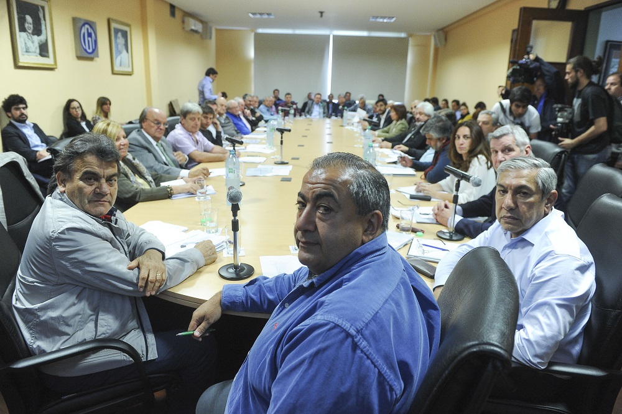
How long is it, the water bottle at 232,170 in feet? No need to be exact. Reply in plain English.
I'd say 1 foot.
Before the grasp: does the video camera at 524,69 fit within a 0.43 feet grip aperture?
no
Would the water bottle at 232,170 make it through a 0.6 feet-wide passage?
yes
